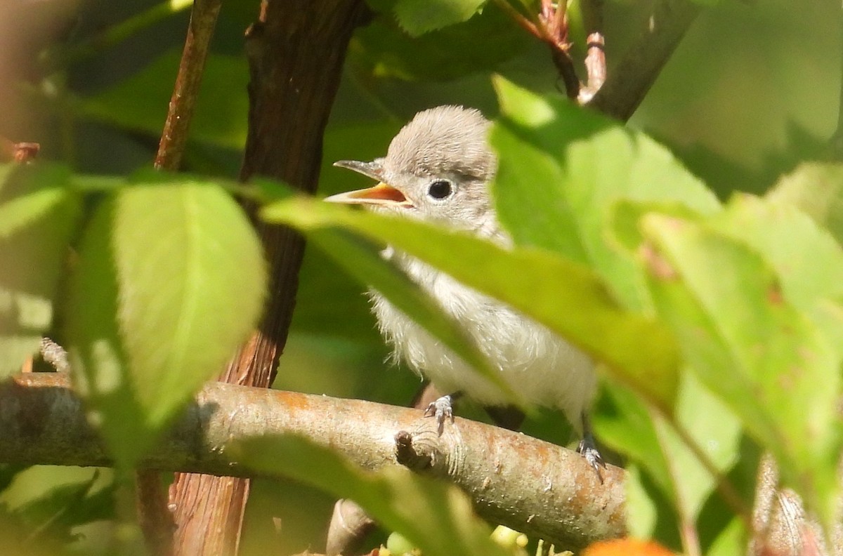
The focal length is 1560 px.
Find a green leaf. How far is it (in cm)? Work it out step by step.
Location: (522, 288)
Edge pixels: (272, 203), (674, 359)
Size in the image = √((674 − 272)² + (359 − 203)²) = 431 px
Actual size ≈ 7.7 cm
Depth = focal length × actual size / size in the image = 1560 × 7.7 / 431 = 27.9 cm
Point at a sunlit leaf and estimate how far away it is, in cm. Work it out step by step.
Location: (159, 303)
Edge pixels: (113, 452), (199, 184)
Size in the image = √((199 − 113)² + (452 − 184)²) = 281 px
Actual size ≈ 5.4 cm
Depth = focal length × actual size / size in the image = 1560 × 5.4 / 281 = 30.0 cm
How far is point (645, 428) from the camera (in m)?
0.321
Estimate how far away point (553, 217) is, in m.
0.324
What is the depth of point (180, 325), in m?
0.294
